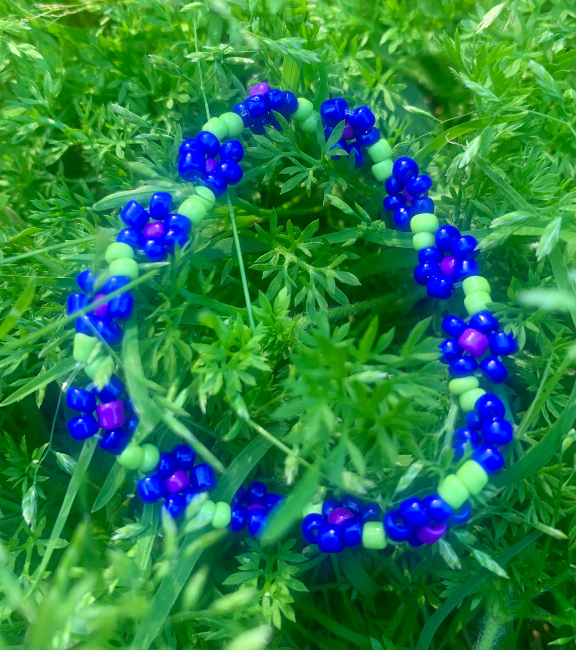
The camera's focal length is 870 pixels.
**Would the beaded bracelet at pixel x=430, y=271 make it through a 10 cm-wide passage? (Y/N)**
Y

